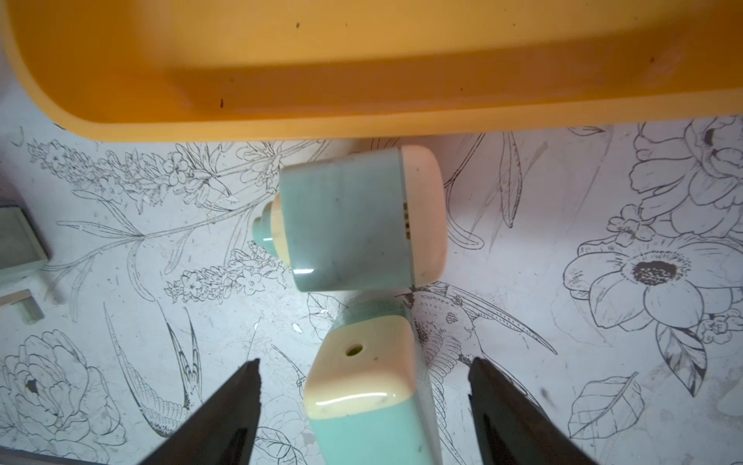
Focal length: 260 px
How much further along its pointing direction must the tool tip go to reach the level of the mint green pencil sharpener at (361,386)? 0.009 metres.
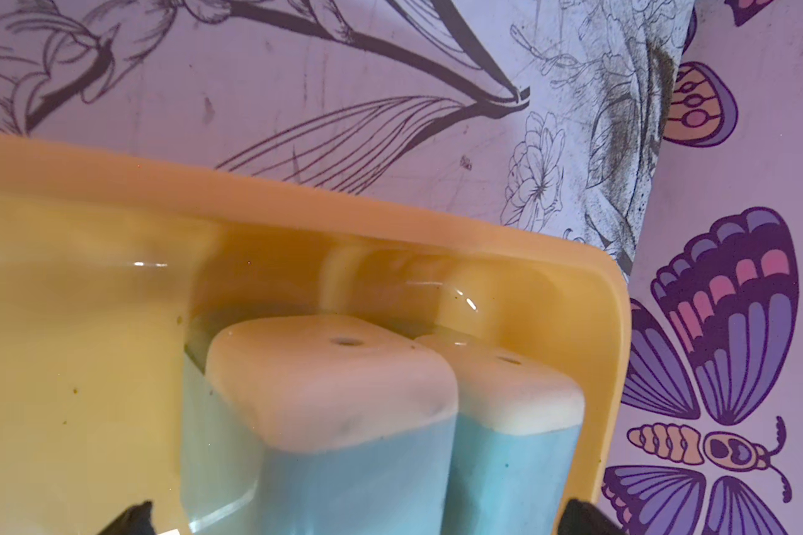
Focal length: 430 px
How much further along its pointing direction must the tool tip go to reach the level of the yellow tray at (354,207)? 0.026 metres.
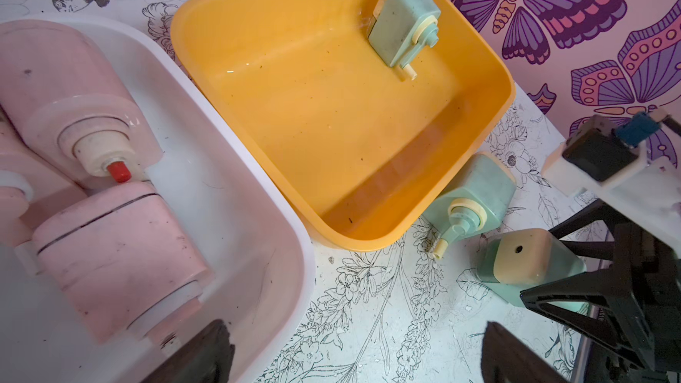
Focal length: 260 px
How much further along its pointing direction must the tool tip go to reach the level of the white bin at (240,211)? 0.131 metres.
